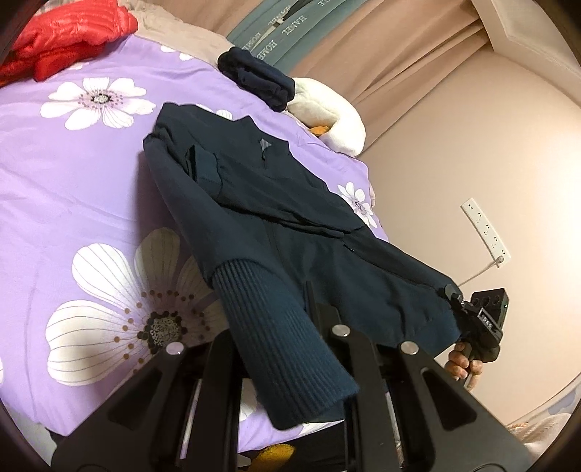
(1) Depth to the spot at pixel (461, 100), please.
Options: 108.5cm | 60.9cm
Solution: 108.5cm
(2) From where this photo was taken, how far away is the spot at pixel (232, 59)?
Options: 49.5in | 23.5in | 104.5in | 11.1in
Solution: 23.5in
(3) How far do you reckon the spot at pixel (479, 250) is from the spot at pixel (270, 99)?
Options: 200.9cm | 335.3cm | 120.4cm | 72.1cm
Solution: 120.4cm
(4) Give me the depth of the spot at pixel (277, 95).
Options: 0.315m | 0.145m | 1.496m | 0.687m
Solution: 0.687m
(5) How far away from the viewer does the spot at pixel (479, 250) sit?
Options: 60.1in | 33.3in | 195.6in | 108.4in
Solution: 33.3in
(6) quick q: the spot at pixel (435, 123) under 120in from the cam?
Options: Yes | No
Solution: Yes
